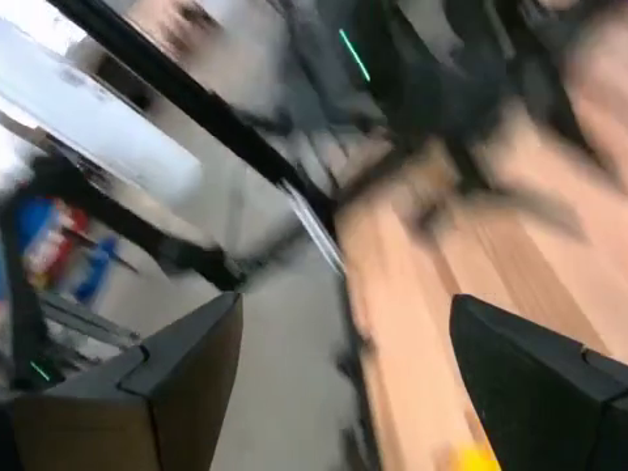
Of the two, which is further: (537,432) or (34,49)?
(34,49)

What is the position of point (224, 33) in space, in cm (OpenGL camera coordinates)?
(-105.5, 237.5, -496.2)

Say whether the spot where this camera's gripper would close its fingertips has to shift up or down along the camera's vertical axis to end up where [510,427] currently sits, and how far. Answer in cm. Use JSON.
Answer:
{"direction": "down", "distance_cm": 1.7}

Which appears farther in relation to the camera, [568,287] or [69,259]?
[69,259]

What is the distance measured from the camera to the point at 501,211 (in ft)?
1.620

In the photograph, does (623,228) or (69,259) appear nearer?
(623,228)

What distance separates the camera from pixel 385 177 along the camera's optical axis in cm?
68.4

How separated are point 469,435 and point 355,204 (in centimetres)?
41.1

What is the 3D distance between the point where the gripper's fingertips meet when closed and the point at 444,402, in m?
0.359

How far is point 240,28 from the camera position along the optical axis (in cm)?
479.6

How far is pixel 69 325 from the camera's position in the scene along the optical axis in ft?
10.122

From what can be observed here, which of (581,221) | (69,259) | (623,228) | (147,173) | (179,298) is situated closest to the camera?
(623,228)

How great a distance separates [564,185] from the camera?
0.454 m

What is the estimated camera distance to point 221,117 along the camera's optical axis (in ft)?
1.910

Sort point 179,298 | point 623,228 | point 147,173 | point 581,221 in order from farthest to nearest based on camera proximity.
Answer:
point 147,173
point 179,298
point 581,221
point 623,228

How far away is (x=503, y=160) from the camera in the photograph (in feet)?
1.758

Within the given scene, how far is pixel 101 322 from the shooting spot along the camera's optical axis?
126.09 inches

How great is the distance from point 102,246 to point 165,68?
3.701m

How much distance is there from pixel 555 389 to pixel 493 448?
0.088 ft

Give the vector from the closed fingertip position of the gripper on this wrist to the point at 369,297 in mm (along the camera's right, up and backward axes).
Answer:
(65, -64, -460)

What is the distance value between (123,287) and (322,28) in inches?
175.18

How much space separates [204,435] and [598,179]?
1.560 ft

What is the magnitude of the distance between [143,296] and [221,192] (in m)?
1.219

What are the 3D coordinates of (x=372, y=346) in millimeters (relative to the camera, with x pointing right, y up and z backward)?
(71, -135, -519)

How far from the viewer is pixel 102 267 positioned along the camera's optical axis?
3.719 m

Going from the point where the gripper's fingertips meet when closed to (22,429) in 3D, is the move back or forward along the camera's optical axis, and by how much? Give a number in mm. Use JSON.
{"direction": "back", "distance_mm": 74}

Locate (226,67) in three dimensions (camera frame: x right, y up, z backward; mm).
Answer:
(-950, 1832, -4609)
